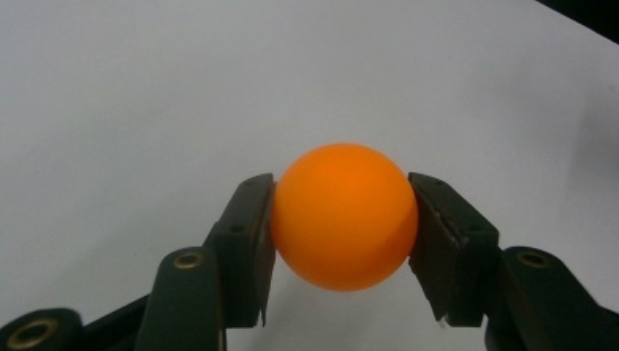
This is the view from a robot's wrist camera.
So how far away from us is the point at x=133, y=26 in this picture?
Approximately 8.4 inches
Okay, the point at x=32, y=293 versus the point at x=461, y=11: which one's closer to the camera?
The point at x=32, y=293
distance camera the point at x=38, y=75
Approximately 7.0 inches
